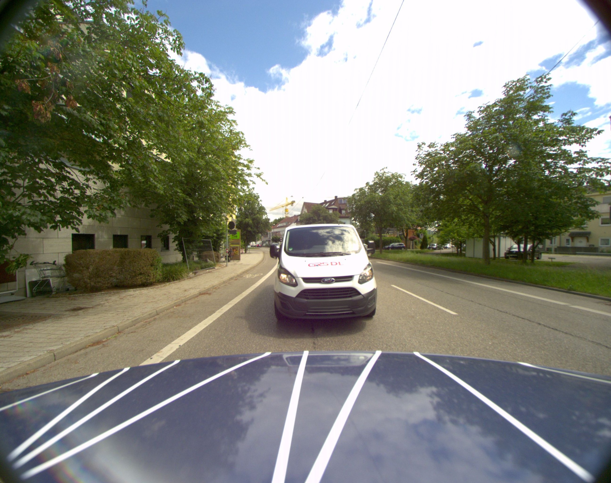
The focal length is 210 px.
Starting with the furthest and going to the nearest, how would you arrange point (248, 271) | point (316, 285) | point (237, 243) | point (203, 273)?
point (237, 243) → point (248, 271) → point (203, 273) → point (316, 285)

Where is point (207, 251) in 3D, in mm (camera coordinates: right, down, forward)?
(-7601, 591, 16386)

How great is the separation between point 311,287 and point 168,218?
9.87 meters

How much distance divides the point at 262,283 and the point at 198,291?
2.49 meters

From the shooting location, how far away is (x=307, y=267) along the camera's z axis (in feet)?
12.5

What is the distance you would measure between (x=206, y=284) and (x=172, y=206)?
3.54m

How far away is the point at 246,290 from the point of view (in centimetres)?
803

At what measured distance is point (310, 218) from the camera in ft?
140

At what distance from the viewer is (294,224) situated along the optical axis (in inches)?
2933

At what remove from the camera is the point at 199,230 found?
10135 mm

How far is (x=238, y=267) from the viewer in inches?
618

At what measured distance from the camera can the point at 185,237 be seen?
37.5 feet

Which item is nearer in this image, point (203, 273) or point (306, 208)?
point (203, 273)

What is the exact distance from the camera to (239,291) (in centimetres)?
790

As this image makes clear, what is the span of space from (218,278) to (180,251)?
2.94 m

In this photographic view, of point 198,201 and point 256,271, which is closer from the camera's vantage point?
point 198,201

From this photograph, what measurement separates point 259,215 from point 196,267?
22.4 metres

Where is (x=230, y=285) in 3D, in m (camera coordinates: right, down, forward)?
(-3.31, 1.81, 9.37)

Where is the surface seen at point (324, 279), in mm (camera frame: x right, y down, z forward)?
(282, 579, 3504)

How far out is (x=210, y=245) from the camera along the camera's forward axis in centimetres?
1646

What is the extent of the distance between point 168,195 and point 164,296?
3571mm

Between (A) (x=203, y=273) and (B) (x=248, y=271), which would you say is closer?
(A) (x=203, y=273)

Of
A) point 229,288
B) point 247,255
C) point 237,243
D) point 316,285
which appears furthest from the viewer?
point 247,255
